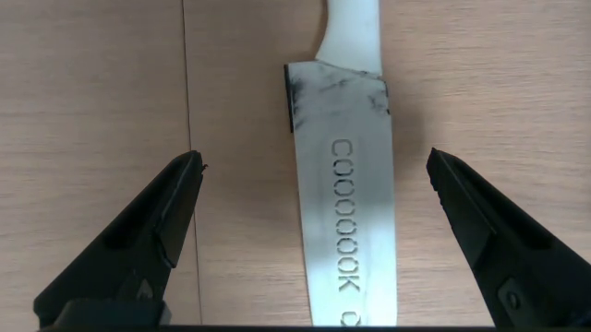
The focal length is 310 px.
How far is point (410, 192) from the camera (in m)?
0.161
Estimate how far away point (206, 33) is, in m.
0.151
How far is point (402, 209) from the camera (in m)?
0.162
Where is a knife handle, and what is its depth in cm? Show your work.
Position in the image: (349, 46)
Endpoints: (324, 37), (379, 37)
Apparent size = 379 - 324 = 55 px
Physical size ~ 2.6 cm
Distance from the camera = focal length * physical size / apparent size = 310 * 2.6 / 55 = 14.7 cm
